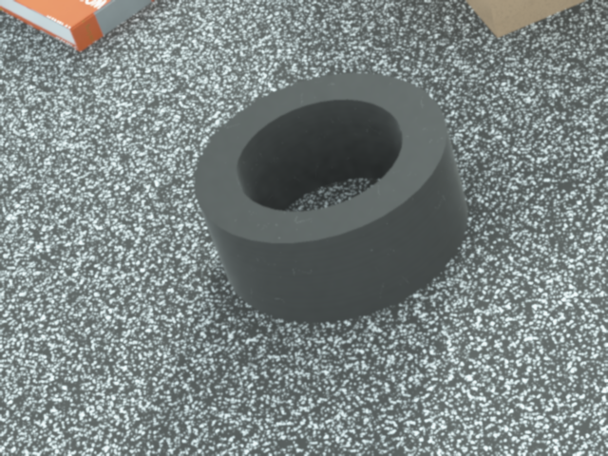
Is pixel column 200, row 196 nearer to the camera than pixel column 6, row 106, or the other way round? pixel column 200, row 196
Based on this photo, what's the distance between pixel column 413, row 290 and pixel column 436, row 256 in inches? 0.7
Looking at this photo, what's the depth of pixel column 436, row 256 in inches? 28.6
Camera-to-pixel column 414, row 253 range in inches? 28.2
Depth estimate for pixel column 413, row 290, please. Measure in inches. 28.6
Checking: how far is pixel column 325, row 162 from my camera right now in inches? 31.1
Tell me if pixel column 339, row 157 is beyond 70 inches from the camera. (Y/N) N
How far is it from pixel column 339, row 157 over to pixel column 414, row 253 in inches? 3.6
